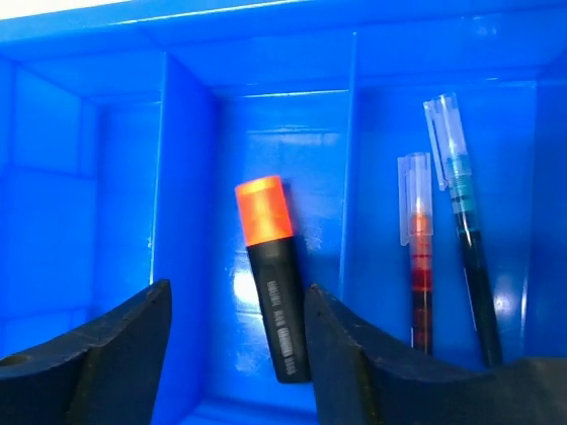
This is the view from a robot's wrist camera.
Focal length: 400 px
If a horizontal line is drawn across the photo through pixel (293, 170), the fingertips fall below it.
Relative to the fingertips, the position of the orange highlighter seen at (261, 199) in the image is higher.
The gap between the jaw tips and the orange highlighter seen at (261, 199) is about 6.7 cm.
